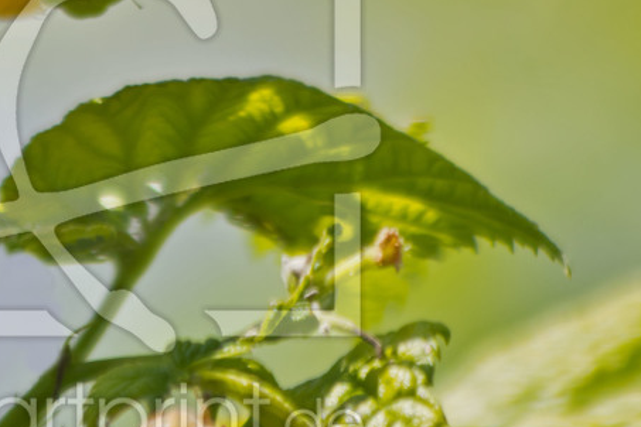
The range from the camera to the green leaf @ (269, 188) is 193 millimeters.
